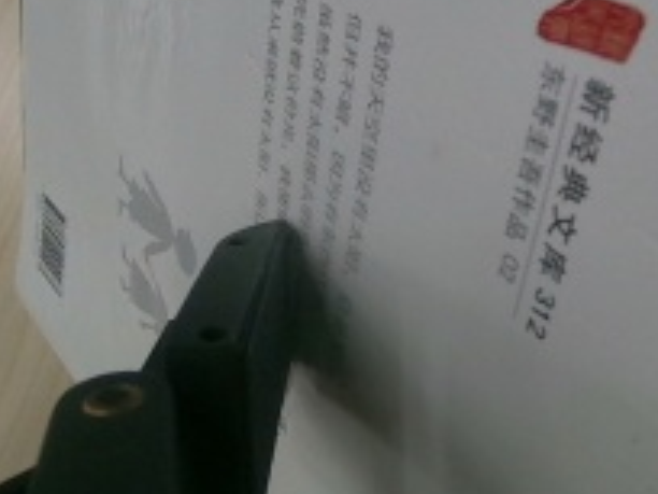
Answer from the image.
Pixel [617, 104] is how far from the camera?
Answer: 59 millimetres
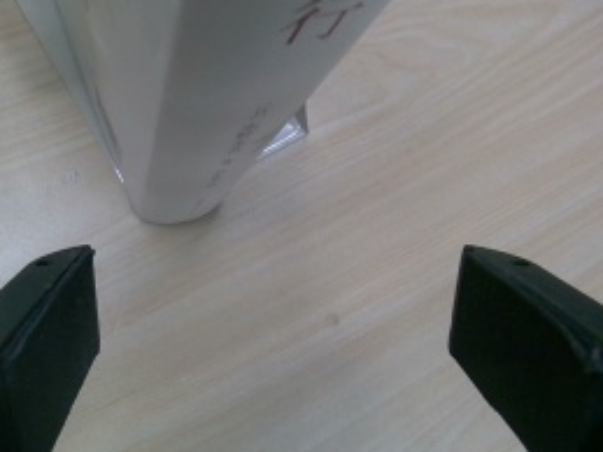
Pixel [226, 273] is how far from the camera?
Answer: 212 millimetres
